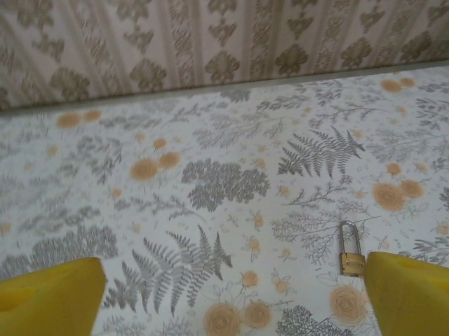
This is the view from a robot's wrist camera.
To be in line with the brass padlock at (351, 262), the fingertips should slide 150 millimetres to the right.
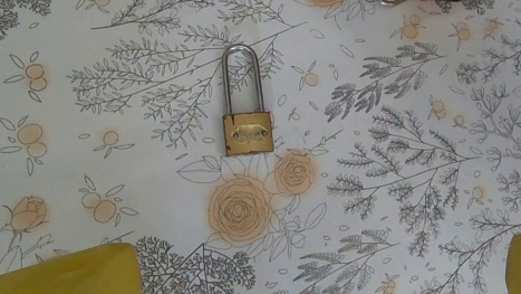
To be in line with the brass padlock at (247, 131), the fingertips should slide 42 millimetres to the left.
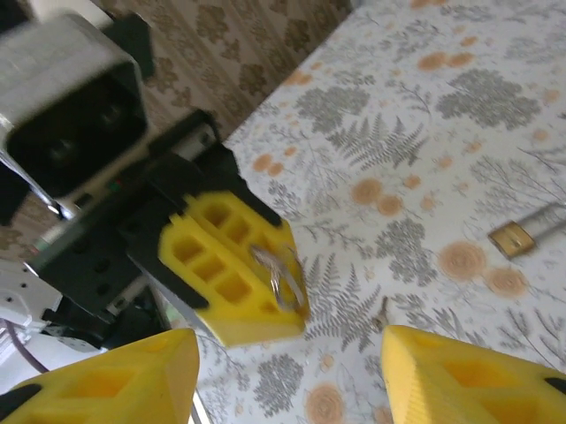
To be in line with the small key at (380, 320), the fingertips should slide 96 millimetres to the right.
